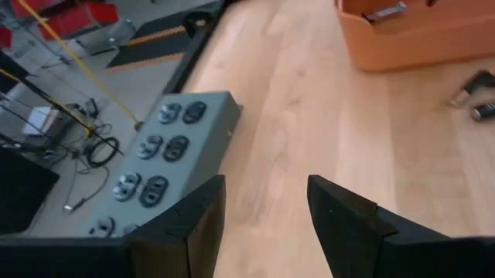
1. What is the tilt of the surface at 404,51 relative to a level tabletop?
89°.
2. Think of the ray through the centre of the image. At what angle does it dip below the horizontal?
46°.
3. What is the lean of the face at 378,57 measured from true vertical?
10°.
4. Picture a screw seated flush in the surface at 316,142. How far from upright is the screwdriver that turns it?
0°.
